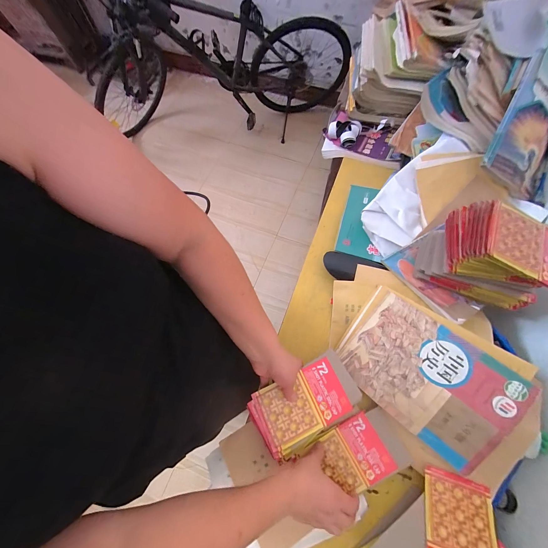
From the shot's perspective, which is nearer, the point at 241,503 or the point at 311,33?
the point at 241,503

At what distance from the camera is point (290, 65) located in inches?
63.16

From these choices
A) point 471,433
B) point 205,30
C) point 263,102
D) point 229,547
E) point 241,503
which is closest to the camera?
point 229,547

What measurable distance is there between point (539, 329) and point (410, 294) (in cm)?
23.9

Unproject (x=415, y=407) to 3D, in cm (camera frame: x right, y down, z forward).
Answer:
(24.3, 22.9, 42.3)

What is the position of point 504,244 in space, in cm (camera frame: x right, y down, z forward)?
(34.1, -4.3, 36.5)

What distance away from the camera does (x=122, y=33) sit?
1254 millimetres

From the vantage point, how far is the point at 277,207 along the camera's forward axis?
1.617 metres

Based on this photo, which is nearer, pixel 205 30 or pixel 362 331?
pixel 362 331

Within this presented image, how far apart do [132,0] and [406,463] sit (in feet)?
5.650

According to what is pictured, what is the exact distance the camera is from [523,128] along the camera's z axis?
50.0cm

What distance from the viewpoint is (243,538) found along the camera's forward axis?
10.88 inches

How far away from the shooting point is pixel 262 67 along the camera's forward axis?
1763 millimetres

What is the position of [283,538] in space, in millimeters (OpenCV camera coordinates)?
(16, 437, 406)

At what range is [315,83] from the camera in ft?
5.808

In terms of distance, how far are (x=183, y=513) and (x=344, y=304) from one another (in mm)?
413

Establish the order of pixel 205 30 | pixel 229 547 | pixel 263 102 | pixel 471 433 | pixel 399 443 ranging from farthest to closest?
pixel 263 102
pixel 205 30
pixel 399 443
pixel 471 433
pixel 229 547

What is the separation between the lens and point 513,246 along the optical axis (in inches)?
14.32

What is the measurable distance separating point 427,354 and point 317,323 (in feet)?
0.696

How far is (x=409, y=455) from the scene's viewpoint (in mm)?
418

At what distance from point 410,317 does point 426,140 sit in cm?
45.5

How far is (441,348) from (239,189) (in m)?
1.482

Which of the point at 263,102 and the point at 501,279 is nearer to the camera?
the point at 501,279
